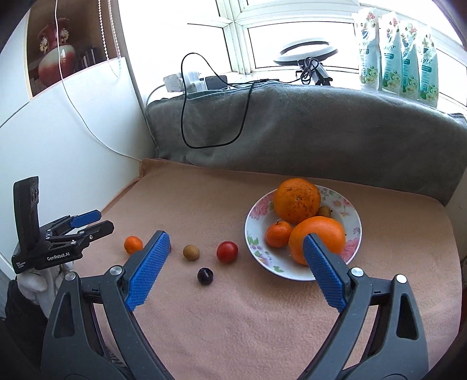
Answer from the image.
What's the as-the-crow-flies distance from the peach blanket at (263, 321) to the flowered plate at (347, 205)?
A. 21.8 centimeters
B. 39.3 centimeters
A.
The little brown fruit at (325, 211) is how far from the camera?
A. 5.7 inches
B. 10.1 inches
B.
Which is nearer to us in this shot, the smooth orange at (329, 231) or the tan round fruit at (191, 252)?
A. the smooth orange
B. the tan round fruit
A.
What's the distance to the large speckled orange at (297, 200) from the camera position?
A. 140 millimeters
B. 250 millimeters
B.
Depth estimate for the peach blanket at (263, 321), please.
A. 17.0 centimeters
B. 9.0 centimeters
A.
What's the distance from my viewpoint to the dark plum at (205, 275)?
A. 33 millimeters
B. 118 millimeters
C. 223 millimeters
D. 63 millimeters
C.
